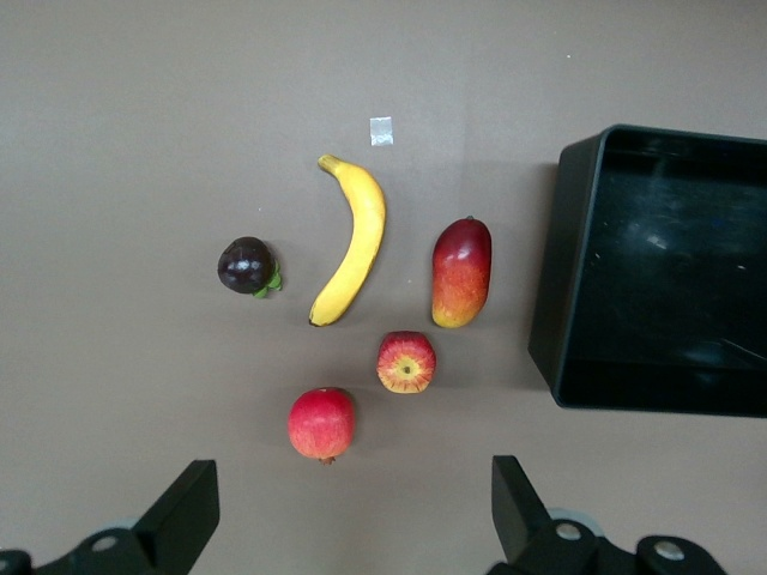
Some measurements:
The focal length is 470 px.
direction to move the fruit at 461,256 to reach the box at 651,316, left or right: right
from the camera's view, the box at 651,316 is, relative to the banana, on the right.
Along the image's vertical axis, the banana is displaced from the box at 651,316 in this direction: up.
